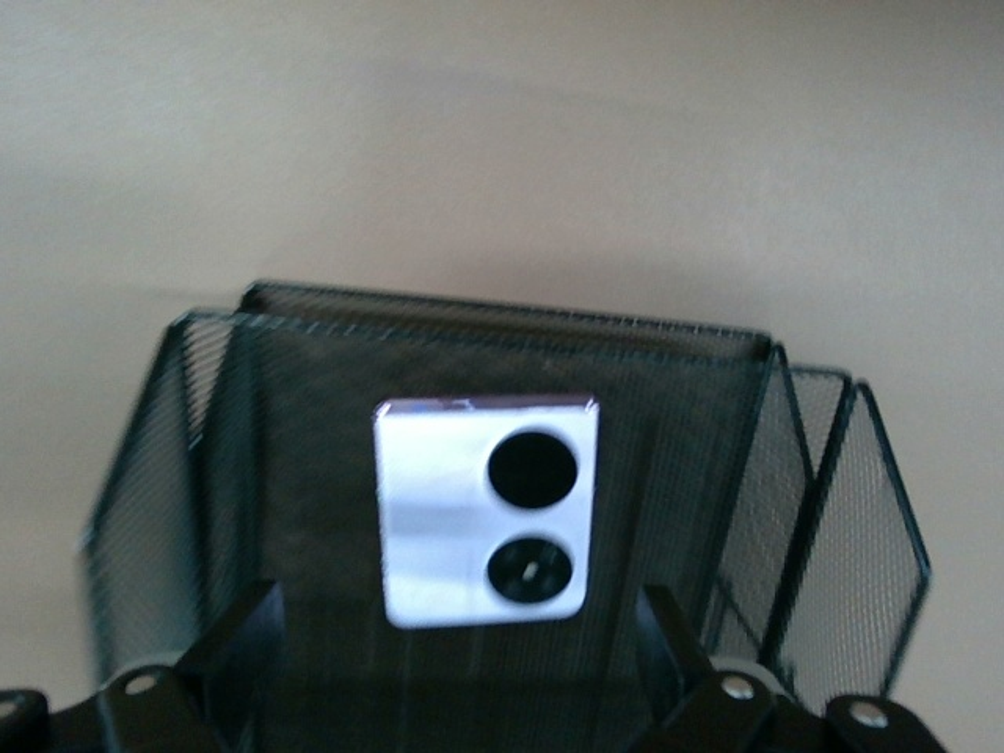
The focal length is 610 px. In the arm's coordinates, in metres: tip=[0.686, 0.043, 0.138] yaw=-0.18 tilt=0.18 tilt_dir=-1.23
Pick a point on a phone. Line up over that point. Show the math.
Phone: pixel (488, 509)
Spot straight below the gripper: (460, 518)
Error right in the image ≈ 0.010 m
Error up in the image ≈ 0.003 m
Image right, in the arm's axes = (cos(yaw), sin(yaw)) = (cos(-0.18), sin(-0.18)) = (0.984, -0.179)
Image up, in the arm's axes = (-sin(yaw), cos(yaw)) = (0.179, 0.984)
Move = error right × image right + error up × image up = 0.010 × (0.984, -0.179) + 0.003 × (0.179, 0.984) = (0.010, 0.001) m
Target = tip + move = (0.686, 0.043) + (0.010, 0.001) = (0.696, 0.044) m
Length of the move = √(0.010² + 0.001²) = 0.010 m
Lined up before the move (within 0.02 m)? 0.010 < 0.02, so yes
